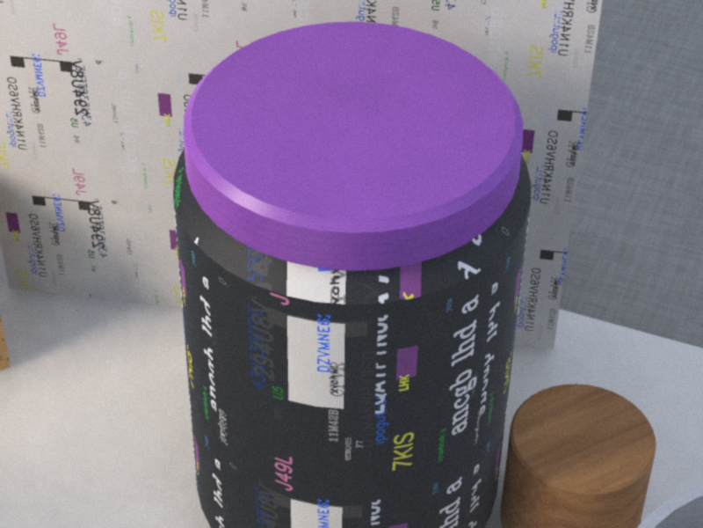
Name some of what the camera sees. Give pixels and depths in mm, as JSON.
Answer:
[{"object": "jar", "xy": [350, 279], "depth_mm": 356}]

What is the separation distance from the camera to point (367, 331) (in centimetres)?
36.1

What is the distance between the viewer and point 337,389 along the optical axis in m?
0.374

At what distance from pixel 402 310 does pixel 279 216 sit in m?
0.036

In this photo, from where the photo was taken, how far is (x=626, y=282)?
1.734 feet

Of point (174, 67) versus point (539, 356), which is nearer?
point (174, 67)

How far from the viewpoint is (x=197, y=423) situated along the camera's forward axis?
422 mm

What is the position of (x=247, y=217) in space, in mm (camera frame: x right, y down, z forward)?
(-23, -10, 353)

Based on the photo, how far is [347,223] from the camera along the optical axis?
0.346 metres

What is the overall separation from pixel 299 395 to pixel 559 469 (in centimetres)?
8.3

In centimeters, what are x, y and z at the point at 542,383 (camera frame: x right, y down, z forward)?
(5.9, 3.7, 49.4)

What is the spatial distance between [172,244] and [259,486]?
0.374 feet

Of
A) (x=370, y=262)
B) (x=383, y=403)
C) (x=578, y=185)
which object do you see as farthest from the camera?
(x=578, y=185)

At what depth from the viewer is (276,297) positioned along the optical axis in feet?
1.178

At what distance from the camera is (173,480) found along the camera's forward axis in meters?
0.464

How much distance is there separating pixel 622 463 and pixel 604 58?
23.8cm

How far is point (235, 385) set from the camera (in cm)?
38.8

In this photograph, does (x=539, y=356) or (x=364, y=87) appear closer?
(x=364, y=87)
